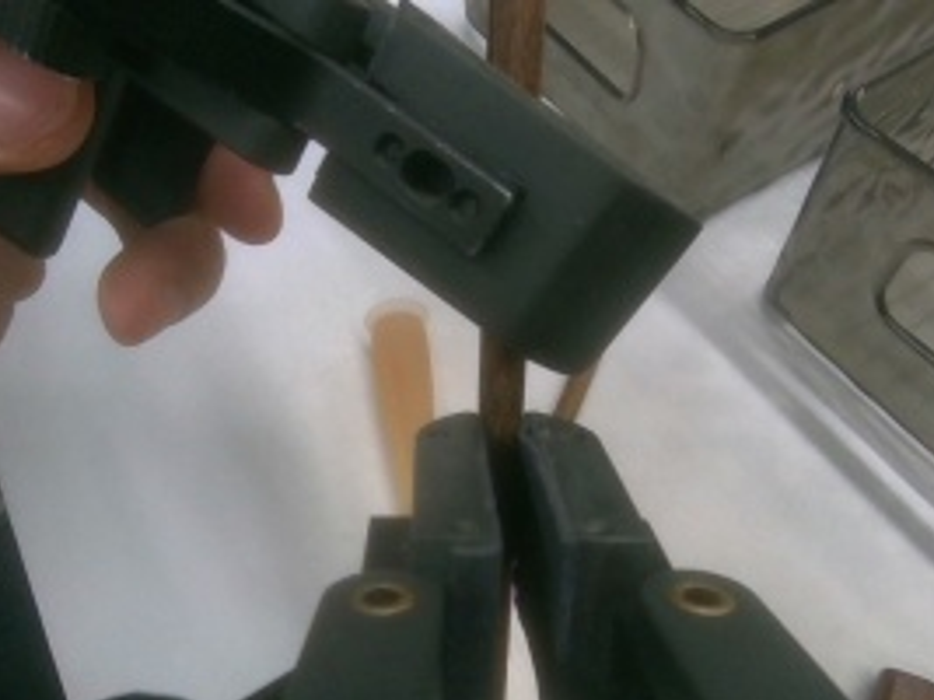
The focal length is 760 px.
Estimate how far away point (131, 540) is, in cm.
22.8
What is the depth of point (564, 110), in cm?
29.1
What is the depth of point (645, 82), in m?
0.24
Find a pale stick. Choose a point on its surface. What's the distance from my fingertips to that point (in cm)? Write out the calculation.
Where the fingertips would meet: pixel (492, 464), depth ≈ 11.2 cm
Pale stick: pixel (400, 383), depth ≈ 24.5 cm
Ahead = object depth − fingertip depth = 24.5 − 11.2 = 13.3 cm
Right of the fingertips ≈ -1.9 cm
Down from the fingertips ≈ -1.8 cm
Total distance = √(ahead² + right² + down²) = √(13.3² + (-1.9)² + (-1.8)²) = 13.6 cm
